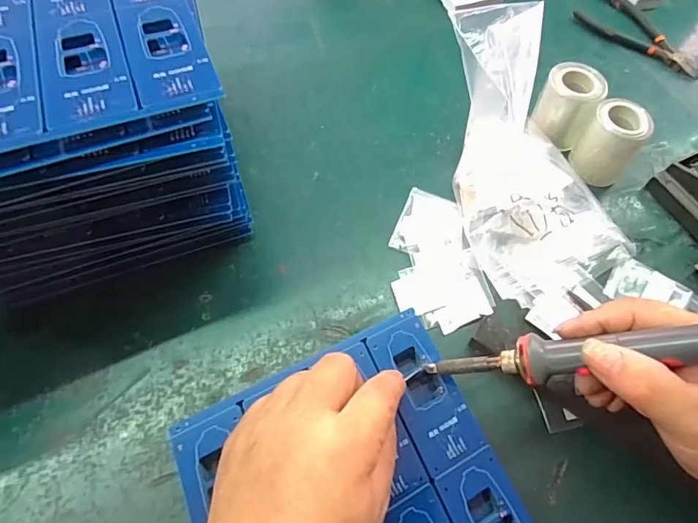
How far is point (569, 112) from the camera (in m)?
0.412
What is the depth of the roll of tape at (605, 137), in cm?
41.4
